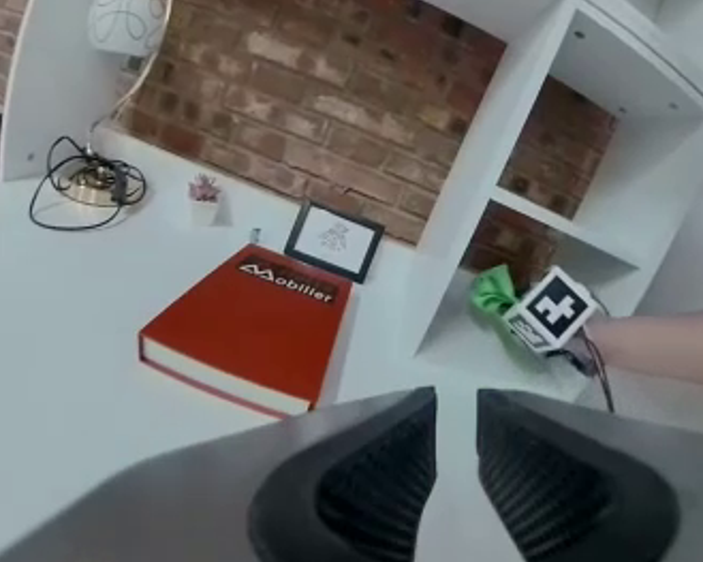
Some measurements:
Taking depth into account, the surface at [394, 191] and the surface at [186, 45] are 0.546 m apart.
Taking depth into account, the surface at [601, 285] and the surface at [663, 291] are 0.394 m apart.
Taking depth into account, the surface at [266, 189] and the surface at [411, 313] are 0.418 m apart.
